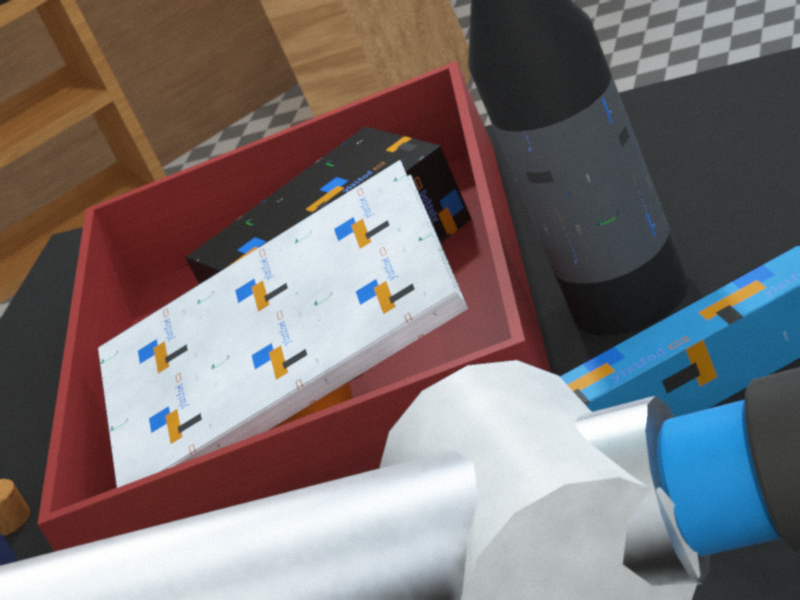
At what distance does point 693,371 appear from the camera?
1.085 m

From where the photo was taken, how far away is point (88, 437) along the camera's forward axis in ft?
4.108

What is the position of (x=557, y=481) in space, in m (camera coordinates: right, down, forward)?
(0.065, 0.075, 0.814)

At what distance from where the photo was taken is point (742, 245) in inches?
48.21

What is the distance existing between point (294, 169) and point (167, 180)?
0.095 metres

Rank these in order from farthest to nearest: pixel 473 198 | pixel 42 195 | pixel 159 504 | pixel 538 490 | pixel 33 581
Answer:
1. pixel 42 195
2. pixel 473 198
3. pixel 159 504
4. pixel 538 490
5. pixel 33 581

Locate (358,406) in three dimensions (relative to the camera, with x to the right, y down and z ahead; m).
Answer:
(-0.023, 0.060, 1.101)

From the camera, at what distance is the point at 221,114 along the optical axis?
4104 millimetres

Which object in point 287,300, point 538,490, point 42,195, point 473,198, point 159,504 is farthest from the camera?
point 42,195

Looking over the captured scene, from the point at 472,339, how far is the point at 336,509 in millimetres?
449

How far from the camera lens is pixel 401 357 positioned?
126.5 centimetres

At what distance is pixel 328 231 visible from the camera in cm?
124.0

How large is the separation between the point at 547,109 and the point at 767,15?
2.568 m

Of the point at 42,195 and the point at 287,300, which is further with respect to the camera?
the point at 42,195

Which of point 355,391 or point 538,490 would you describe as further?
point 355,391

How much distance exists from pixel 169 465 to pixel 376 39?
2.341m

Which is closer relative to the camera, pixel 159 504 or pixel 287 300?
pixel 159 504

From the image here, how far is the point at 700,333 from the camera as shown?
1.083m

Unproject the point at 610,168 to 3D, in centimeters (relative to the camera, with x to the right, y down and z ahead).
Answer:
(12.3, -7.7, 114.1)

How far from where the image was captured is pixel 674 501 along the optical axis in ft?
2.731

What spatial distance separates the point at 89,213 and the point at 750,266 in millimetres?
520

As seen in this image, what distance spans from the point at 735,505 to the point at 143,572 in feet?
0.820

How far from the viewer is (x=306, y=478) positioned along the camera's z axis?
1.123 m
